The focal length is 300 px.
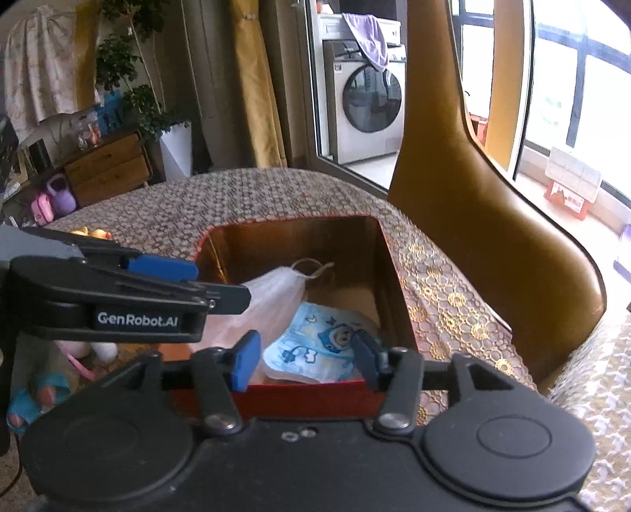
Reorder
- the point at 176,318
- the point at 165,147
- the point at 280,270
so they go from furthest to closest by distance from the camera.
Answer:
the point at 165,147, the point at 280,270, the point at 176,318

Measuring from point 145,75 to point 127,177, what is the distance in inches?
25.39

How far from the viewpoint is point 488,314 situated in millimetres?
251

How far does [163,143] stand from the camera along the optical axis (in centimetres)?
141.5

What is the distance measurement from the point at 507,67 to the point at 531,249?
485mm

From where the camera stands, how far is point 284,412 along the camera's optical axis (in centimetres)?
17.9

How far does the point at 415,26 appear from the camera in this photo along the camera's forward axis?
0.450 metres

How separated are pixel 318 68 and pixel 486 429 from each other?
168.5cm

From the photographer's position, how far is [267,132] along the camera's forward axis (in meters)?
1.472

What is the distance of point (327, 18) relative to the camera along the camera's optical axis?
1.161 metres

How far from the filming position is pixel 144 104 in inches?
52.76

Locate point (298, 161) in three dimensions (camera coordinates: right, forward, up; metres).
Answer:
(-0.070, 1.626, 0.622)

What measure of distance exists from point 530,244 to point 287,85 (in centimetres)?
137.9

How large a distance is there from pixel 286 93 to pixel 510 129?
3.779ft

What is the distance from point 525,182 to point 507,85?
1494 mm

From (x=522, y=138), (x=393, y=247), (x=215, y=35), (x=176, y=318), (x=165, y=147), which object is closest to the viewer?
(x=176, y=318)

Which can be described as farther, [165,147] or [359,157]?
[359,157]

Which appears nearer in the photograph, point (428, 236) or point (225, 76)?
point (428, 236)

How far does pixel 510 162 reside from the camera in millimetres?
624

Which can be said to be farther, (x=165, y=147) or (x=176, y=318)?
(x=165, y=147)

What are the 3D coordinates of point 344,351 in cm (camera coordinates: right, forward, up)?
(2.6, 21.9, -6.4)

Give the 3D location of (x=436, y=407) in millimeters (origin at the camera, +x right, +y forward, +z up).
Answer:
(96, 191, -106)

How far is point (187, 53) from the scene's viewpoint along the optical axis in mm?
1236
